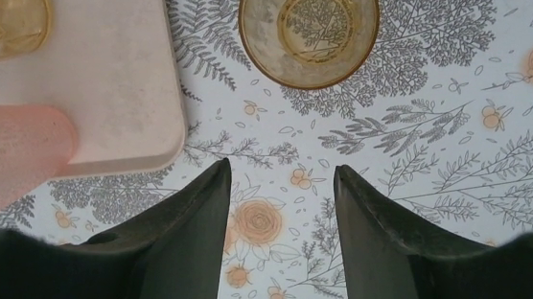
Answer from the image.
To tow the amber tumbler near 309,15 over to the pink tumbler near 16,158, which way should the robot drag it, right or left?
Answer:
left
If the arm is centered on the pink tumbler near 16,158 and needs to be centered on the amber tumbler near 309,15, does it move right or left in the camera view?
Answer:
right
